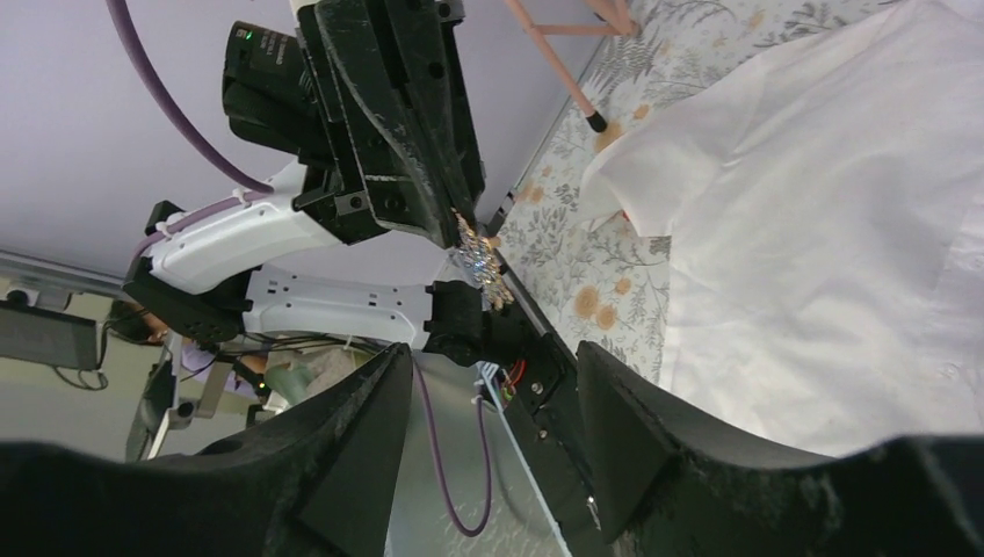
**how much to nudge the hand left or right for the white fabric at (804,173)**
0.249 m to the right

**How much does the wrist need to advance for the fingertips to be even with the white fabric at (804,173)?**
approx. 0.244 m

